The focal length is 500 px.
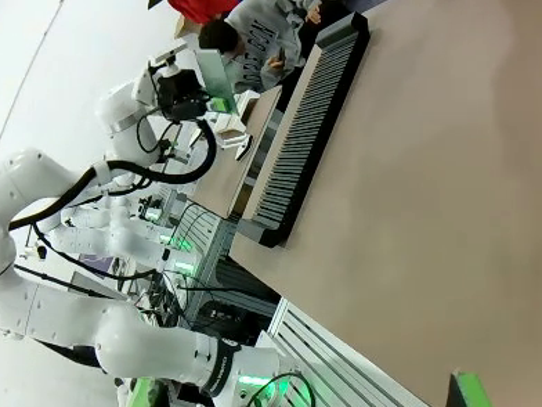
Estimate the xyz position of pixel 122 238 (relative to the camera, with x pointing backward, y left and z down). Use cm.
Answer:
(-199.0, 61.3, 13.9)

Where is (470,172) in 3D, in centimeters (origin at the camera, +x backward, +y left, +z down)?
(-50.8, -21.5, -3.6)

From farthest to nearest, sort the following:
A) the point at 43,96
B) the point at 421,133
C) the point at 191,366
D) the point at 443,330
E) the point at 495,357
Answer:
1. the point at 43,96
2. the point at 191,366
3. the point at 421,133
4. the point at 443,330
5. the point at 495,357

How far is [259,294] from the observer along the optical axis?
2230mm

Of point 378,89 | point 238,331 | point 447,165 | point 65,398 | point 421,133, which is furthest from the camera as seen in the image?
point 65,398

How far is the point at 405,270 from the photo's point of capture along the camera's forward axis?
548 millimetres

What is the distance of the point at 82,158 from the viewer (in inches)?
201.48

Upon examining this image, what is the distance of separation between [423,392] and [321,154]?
54.5 cm

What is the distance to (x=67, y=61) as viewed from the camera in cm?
486.5

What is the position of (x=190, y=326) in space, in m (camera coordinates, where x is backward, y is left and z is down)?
(-2.097, 0.354, 0.526)

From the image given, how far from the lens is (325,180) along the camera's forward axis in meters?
0.85

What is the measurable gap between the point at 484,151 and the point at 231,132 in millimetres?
2036

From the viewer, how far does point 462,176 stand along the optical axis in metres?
0.52

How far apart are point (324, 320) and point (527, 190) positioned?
34.6 cm

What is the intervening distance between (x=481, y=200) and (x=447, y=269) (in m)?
0.08

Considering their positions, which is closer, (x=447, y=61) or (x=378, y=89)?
(x=447, y=61)

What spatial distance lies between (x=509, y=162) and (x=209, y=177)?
2220 mm

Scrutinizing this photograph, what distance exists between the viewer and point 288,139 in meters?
1.04

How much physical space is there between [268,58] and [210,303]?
1370 mm

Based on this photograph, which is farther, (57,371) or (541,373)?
(57,371)

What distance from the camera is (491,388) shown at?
36.7cm

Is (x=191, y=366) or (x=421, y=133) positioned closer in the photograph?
(x=421, y=133)

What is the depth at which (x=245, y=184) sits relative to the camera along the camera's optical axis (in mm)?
2025
